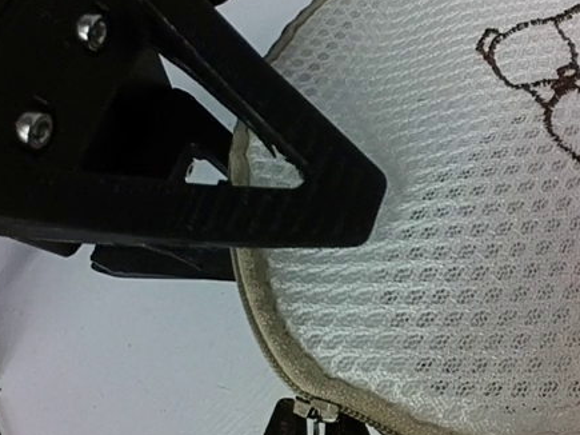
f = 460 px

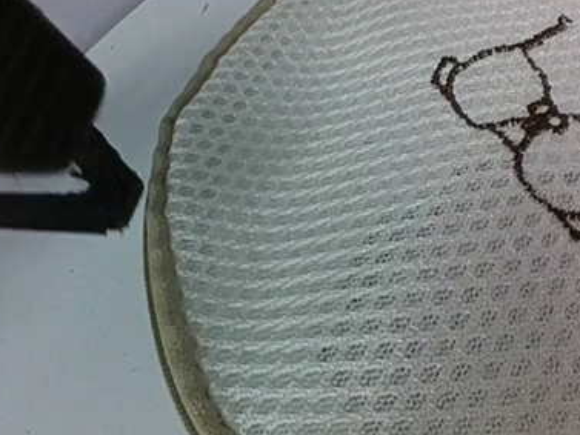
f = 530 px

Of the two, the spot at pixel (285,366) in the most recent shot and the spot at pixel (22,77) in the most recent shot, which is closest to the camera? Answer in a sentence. The spot at pixel (22,77) in the most recent shot is in front.
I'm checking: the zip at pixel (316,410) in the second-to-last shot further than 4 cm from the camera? Yes.
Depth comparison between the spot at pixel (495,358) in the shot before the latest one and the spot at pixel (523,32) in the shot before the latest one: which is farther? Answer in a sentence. The more distant is the spot at pixel (523,32) in the shot before the latest one.
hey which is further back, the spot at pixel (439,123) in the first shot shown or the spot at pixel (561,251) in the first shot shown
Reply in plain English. Farther: the spot at pixel (439,123) in the first shot shown
